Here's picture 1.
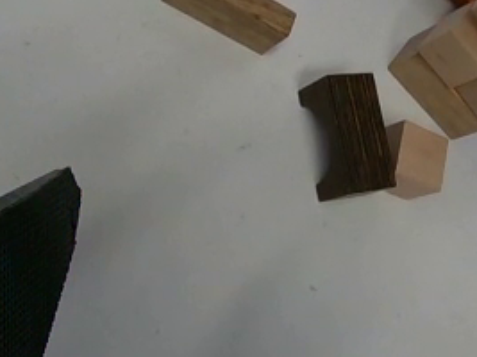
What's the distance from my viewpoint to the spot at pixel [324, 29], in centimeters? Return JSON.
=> {"value_cm": 37.9}
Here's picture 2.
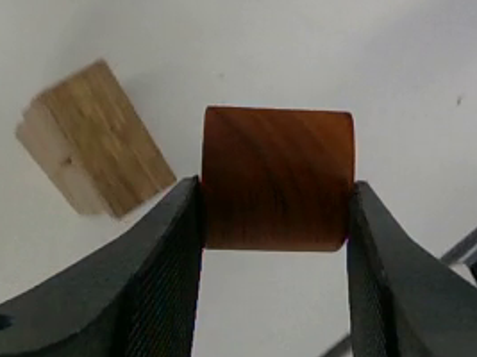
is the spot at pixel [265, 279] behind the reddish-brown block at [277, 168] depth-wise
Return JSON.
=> {"value": true}
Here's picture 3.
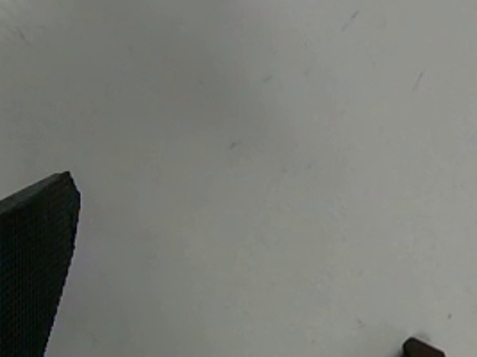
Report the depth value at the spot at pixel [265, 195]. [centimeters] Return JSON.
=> {"value_cm": 38.5}
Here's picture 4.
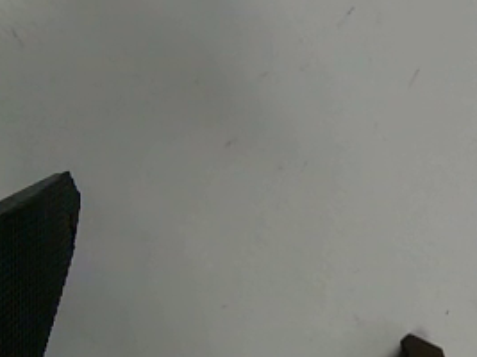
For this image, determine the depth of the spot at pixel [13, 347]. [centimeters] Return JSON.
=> {"value_cm": 12.6}
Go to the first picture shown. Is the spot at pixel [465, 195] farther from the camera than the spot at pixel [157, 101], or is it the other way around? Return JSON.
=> {"value": "spot at pixel [465, 195]"}
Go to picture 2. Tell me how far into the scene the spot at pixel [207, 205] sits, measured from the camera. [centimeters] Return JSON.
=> {"value_cm": 14.1}
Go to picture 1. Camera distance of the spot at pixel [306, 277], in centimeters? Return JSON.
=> {"value_cm": 34.9}
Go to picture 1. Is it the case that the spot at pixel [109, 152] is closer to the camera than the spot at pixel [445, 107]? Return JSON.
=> {"value": true}
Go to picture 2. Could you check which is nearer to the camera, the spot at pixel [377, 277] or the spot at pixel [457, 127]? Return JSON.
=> {"value": "spot at pixel [377, 277]"}
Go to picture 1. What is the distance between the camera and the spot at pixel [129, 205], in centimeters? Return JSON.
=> {"value_cm": 31.9}
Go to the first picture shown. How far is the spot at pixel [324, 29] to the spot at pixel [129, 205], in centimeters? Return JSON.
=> {"value_cm": 14.7}
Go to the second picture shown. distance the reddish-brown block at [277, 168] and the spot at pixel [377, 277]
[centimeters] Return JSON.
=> {"value_cm": 5.0}
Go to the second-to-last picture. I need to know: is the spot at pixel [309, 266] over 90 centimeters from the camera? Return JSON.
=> {"value": false}
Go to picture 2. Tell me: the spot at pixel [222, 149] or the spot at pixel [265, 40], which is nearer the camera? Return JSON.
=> {"value": "spot at pixel [222, 149]"}
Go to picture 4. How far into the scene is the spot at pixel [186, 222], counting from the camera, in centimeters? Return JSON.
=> {"value_cm": 36.5}
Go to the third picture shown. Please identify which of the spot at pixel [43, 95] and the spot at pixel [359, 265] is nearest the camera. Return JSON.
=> {"value": "spot at pixel [43, 95]"}
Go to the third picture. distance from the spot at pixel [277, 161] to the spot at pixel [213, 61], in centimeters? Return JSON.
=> {"value_cm": 6.7}
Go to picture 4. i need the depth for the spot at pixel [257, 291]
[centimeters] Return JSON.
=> {"value_cm": 39.2}
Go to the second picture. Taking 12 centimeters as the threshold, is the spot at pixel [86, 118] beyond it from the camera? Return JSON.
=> {"value": true}
